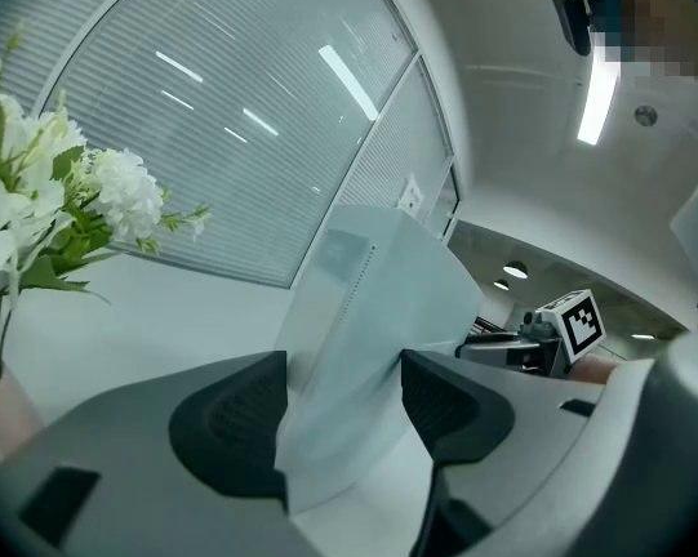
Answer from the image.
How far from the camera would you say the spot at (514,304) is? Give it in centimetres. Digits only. 625.2
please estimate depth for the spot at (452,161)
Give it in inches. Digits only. 67.0
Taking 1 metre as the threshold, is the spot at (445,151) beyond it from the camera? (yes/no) Yes
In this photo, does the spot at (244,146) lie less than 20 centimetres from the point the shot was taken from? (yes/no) No
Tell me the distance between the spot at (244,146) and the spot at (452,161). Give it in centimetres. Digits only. 202.2
